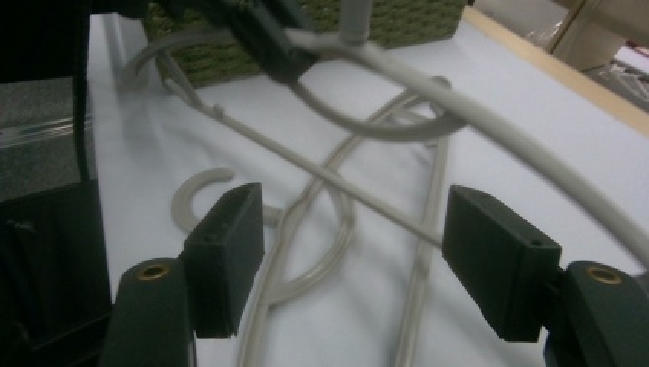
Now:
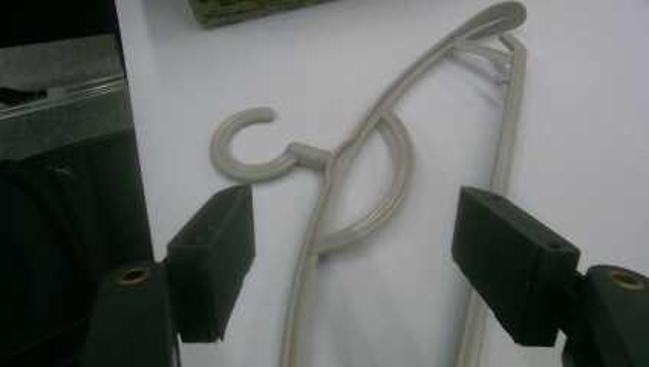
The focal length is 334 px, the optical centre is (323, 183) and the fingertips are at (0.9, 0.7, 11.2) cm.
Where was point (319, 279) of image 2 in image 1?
[267, 329]
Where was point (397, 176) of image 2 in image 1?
[339, 232]
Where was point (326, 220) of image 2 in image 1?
[276, 274]
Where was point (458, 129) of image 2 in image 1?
[394, 186]
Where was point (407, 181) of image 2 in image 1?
[348, 236]
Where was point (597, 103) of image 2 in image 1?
[509, 162]
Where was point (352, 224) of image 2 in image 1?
[301, 275]
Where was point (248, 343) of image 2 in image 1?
out of view
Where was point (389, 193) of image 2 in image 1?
[333, 247]
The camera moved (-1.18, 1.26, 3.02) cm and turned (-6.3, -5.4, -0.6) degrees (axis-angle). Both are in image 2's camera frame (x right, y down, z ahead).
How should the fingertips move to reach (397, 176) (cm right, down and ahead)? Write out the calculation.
In image 1: (339, 232)
Lens distortion: small
With the camera's turn undone = (339, 232) rotated by (6.3, 5.4, 0.6) degrees = (370, 196)
Parallax in x = 370 - 397 = -27 px
Pixels from centre = 370 - 323 = 47 px
Depth = (focal length * move right - pixels from centre * move ahead) / parallax = (334 * (-1.18) - 47 * 3.02) / (-27) = (-394.12 - 141.94) / (-27) = -536.06 / (-27) = 19.9 cm
Right of the camera = (x - centre x) * depth / focal length = (397 - 323) * 19.9 / 334 = 4.4 cm
Down from the camera = (y - centre y) * depth / focal length = (176 - 183) * 19.9 / 334 = -0.4 cm
From the fingertips = (right, down, depth) - fingertips = (4.4, -0.4, 19.9) - (0.9, 0.7, 11.2) = (3.5, -1.1, 8.7) cm
Between the fingers? no
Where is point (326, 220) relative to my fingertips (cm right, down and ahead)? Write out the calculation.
In image 1: (276, 274)
Lens distortion: small
With the camera's turn undone = (276, 274) rotated by (6.3, 5.4, 0.6) degrees = (308, 235)
Parallax in x = 308 - 326 = -18 px
Pixels from centre = 308 - 323 = -15 px
Depth = (focal length * move right - pixels from centre * move ahead) / parallax = (334 * (-1.18) - (-15) * 3.02) / (-18) = (-394.12 - (-45.3)) / (-18) = -348.82 / (-18) = 19.4 cm
Right of the camera = (x - centre x) * depth / focal length = (326 - 323) * 19.4 / 334 = 0.2 cm
Down from the camera = (y - centre y) * depth / focal length = (220 - 183) * 19.4 / 334 = 2.1 cm
From the fingertips = (right, down, depth) - fingertips = (0.2, 2.1, 19.4) - (0.9, 0.7, 11.2) = (-0.7, 1.4, 8.2) cm
Between the fingers? no
